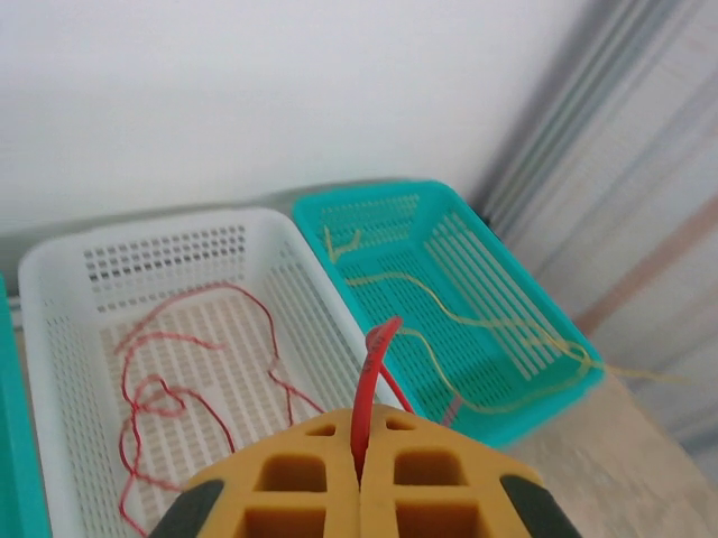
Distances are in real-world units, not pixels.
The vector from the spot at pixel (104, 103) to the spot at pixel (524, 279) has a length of 514 millimeters.
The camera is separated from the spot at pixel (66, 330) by 398 millimeters.
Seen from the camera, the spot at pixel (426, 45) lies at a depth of 536 millimeters.
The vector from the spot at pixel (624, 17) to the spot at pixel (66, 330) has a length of 775 millimeters.
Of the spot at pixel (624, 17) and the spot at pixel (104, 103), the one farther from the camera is the spot at pixel (624, 17).
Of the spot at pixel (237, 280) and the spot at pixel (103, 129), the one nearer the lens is the spot at pixel (103, 129).
